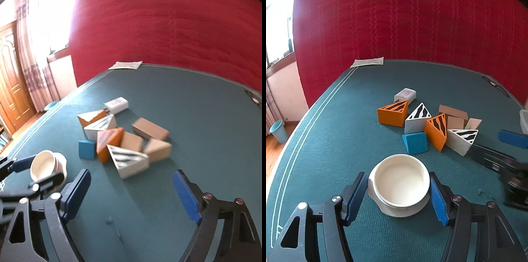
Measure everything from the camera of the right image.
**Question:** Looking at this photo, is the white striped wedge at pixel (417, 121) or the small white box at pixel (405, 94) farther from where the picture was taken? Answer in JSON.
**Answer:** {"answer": "small white box"}

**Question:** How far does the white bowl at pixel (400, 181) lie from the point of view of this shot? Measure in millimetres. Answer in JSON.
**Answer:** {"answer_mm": 108}

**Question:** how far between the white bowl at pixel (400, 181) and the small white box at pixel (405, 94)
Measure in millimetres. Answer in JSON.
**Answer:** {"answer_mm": 175}

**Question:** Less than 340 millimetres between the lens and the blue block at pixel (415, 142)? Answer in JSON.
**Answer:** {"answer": true}

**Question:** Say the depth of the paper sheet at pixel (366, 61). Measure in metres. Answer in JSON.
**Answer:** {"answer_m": 0.494}

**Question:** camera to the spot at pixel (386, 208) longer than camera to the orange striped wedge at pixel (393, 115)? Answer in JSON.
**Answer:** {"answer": false}

